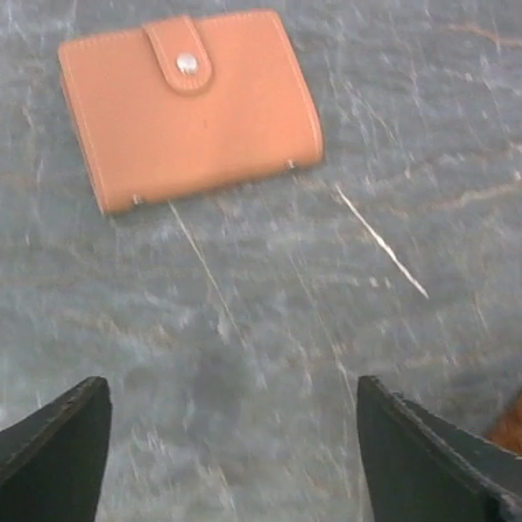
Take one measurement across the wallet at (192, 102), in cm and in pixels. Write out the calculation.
Physical span ≈ 10.4 cm
Edge pixels: (76, 131), (301, 75)
Apparent span = √((301 − 76)² + (131 − 75)²) = 232 px
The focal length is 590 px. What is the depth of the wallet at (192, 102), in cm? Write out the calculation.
Depth = focal length × physical span ÷ apparent span = 590 × 10.4 ÷ 232 = 26.4 cm
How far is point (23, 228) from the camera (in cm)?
25.4
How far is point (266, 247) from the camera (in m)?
0.274
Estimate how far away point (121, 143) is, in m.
0.249
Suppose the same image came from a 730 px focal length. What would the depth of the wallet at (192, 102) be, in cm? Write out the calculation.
Depth = focal length × physical span ÷ apparent span = 730 × 10.4 ÷ 232 = 32.7 cm
